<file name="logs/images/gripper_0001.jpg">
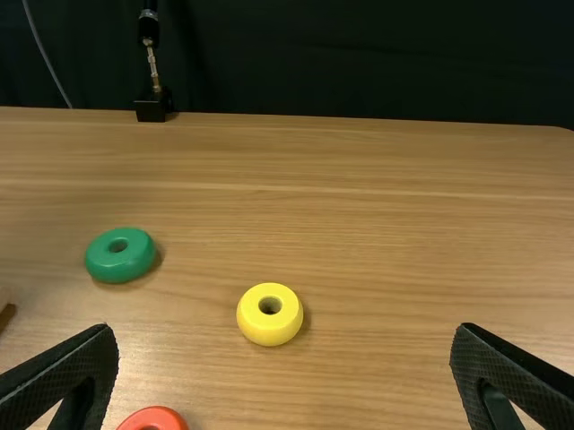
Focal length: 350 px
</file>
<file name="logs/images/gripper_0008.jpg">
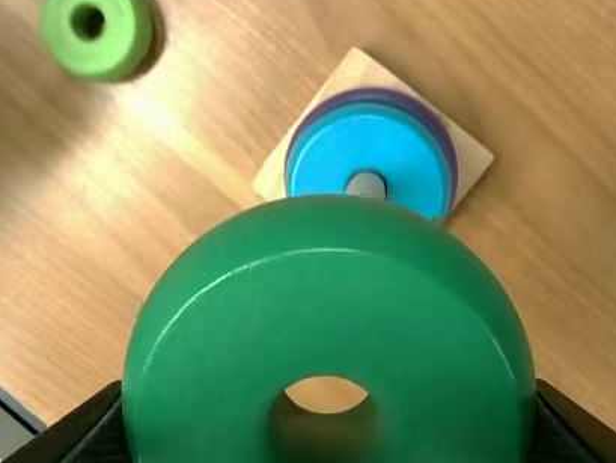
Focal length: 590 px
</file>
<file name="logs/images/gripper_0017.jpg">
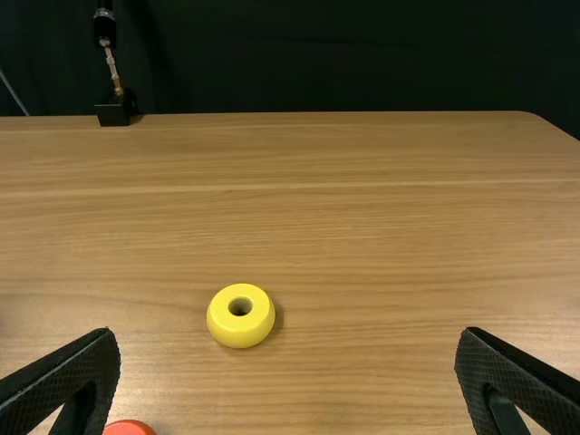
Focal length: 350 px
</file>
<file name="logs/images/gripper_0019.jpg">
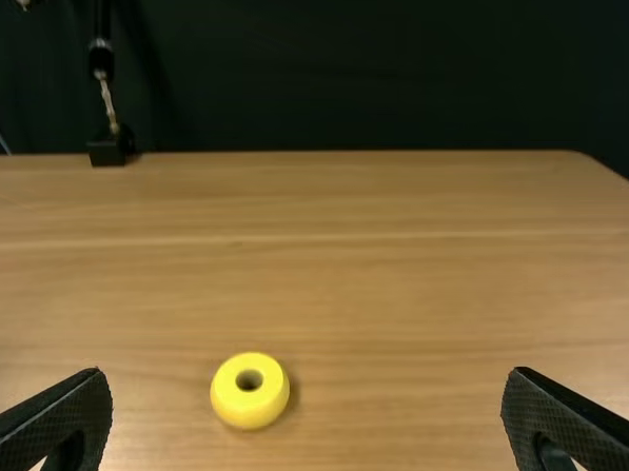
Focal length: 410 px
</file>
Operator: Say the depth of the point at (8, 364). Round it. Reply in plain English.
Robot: 28 cm.
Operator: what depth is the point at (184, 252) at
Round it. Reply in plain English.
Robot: Maybe 40 cm.
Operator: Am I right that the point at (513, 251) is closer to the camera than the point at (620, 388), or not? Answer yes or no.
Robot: No
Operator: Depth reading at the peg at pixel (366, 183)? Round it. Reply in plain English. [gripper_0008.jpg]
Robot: That's 21 cm.
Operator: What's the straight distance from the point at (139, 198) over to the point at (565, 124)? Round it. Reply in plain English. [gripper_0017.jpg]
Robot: Roughly 77 cm.
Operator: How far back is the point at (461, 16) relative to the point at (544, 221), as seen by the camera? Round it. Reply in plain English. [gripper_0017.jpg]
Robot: I'd say 21 cm.
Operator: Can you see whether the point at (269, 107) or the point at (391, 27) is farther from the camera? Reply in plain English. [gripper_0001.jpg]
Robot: It's the point at (269, 107).
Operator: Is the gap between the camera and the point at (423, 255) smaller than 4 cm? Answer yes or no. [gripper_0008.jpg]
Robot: No
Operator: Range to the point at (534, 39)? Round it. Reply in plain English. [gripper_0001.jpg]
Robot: Roughly 57 cm from the viewpoint.
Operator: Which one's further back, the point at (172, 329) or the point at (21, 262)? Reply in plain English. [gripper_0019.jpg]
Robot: I'd go with the point at (21, 262).
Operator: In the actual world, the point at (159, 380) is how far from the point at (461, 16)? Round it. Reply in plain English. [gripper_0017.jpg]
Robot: 68 cm or so.
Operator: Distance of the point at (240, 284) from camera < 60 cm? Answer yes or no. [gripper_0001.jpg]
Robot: Yes
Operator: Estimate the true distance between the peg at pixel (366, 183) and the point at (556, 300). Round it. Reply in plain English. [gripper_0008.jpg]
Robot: My estimate is 15 cm.
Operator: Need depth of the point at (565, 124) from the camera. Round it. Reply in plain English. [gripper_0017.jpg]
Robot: About 67 cm.
